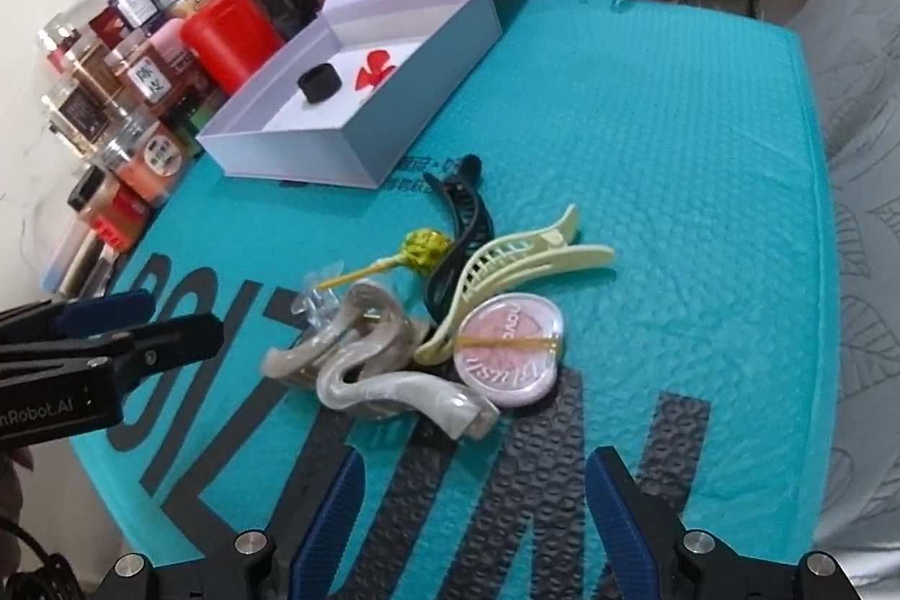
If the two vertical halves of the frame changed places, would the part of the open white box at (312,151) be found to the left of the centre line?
no
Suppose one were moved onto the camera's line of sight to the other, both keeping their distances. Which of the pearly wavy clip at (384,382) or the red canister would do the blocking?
the pearly wavy clip
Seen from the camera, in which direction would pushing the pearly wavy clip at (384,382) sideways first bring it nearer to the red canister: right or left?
left
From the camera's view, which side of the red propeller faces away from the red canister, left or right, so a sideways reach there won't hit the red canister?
right
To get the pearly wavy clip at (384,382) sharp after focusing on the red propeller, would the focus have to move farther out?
no
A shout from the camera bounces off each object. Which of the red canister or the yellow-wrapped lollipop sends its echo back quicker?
the yellow-wrapped lollipop
